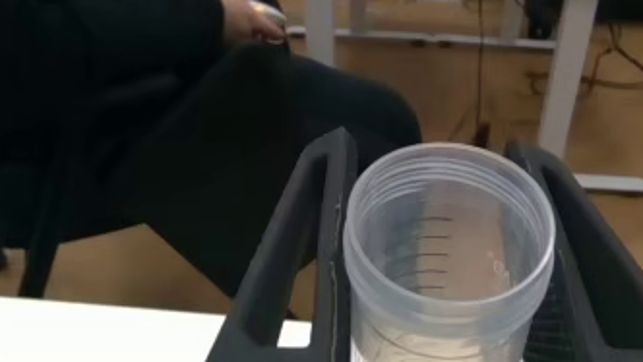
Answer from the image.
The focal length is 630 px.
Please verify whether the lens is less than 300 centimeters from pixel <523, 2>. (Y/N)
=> Y
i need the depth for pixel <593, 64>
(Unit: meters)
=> 2.255 meters
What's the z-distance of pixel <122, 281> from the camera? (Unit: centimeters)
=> 141.6 centimeters
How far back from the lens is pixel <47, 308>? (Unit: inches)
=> 14.6 inches
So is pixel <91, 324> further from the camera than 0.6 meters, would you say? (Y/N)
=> N
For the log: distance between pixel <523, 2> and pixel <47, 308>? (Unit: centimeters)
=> 229.4 centimeters
